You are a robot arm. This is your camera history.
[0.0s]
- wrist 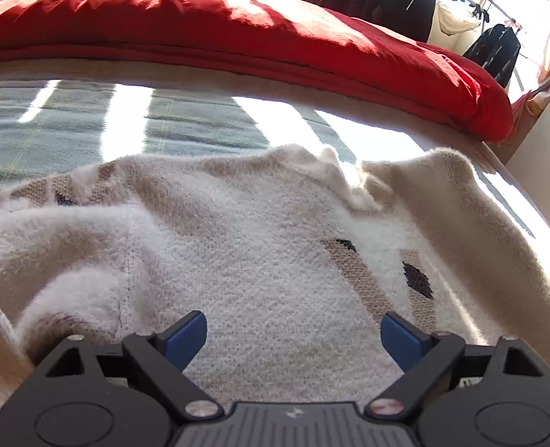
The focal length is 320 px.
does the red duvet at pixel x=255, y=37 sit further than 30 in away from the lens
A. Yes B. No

B.

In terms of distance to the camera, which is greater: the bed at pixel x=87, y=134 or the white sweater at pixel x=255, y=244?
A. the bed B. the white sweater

A.

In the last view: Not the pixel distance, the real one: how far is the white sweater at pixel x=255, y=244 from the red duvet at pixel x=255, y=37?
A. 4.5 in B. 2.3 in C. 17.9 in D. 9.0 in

C.

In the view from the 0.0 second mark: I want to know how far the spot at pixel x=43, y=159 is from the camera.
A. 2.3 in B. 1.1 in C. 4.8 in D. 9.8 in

D.

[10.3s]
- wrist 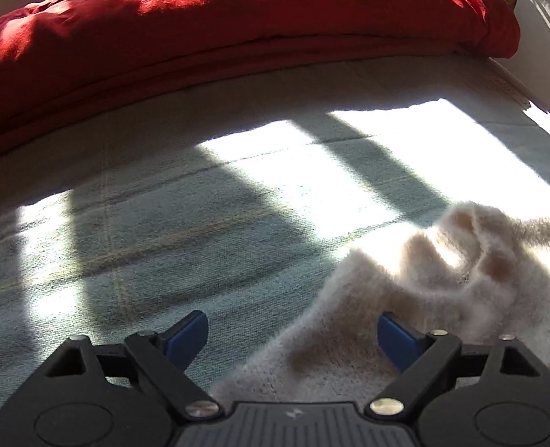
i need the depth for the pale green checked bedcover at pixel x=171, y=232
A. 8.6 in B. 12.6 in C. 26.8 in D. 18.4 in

A.

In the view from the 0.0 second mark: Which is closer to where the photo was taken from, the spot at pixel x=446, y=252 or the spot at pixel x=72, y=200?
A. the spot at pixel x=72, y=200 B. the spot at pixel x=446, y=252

A.

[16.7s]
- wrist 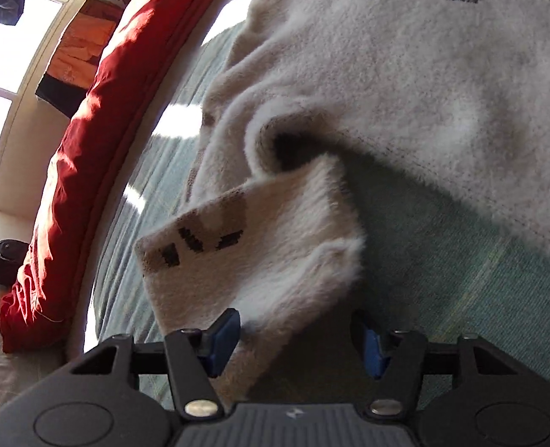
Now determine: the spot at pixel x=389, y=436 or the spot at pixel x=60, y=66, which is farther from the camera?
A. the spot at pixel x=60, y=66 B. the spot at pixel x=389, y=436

A.

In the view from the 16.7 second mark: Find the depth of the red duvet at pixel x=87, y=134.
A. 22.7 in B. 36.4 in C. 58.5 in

A.

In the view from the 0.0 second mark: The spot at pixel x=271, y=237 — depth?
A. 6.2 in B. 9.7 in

B.

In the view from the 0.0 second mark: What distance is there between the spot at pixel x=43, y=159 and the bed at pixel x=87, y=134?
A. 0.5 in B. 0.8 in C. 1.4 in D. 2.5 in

D.

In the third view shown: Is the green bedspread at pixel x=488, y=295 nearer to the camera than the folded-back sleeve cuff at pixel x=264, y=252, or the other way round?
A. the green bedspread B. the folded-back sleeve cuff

A.

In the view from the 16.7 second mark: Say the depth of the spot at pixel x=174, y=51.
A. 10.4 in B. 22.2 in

B.

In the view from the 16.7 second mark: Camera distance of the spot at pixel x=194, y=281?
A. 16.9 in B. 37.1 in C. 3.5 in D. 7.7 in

D.

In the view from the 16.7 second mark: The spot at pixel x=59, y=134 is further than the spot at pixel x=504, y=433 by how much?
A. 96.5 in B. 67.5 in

B.

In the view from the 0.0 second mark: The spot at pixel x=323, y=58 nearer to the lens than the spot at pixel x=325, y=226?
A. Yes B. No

B.

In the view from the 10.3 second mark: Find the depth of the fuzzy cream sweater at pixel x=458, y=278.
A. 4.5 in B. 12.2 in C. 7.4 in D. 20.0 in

C.

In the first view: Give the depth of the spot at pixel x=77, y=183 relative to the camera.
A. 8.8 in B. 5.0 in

A.

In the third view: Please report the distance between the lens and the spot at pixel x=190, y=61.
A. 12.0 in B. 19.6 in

B.

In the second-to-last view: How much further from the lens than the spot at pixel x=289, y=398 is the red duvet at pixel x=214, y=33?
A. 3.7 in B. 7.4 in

B.

